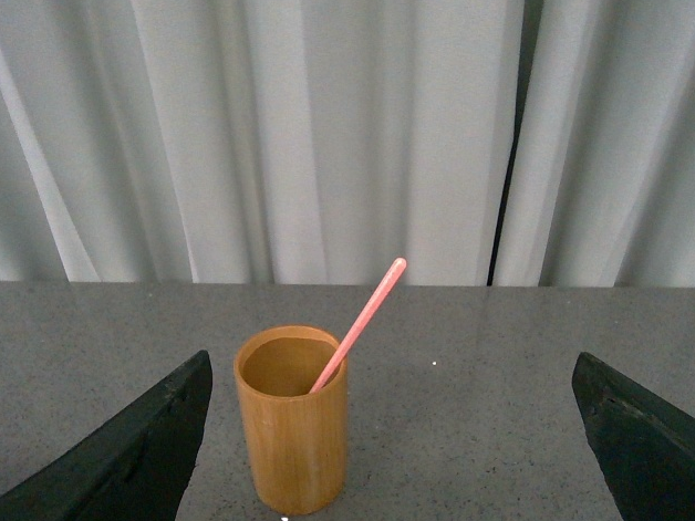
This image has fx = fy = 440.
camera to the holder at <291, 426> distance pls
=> 29.3 cm
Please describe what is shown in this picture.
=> A pink stick rests in a brown, wood-like cup on a grey speckled surface, with pale grey curtains behind it and dark gripper fingers at the lower left and right edges.
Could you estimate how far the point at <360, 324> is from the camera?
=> 29.8 cm
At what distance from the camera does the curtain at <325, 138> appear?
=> 53.0 cm
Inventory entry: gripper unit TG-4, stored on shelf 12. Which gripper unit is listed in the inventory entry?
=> The inventory entry lists gripper unit TG-4.
